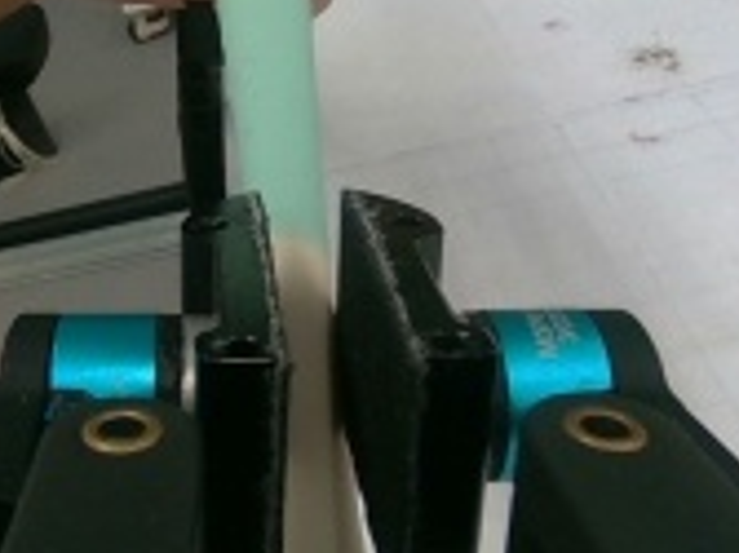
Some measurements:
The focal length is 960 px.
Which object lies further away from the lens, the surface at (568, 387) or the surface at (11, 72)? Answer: The surface at (11, 72)
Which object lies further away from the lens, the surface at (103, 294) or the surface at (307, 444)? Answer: The surface at (103, 294)
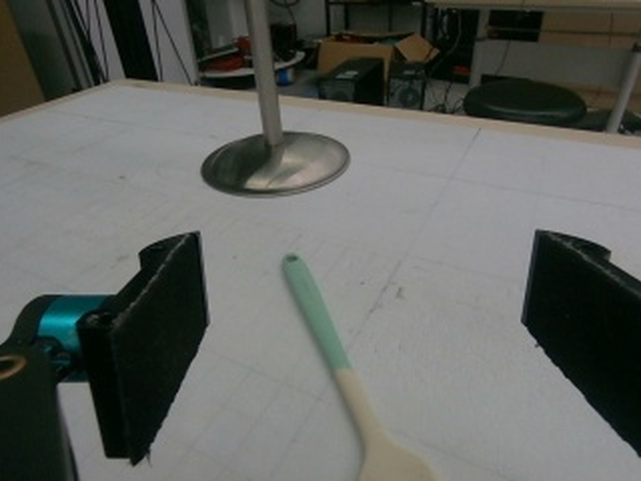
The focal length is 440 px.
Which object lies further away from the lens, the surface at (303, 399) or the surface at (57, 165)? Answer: The surface at (57, 165)
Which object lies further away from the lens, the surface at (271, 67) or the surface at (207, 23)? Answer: The surface at (207, 23)
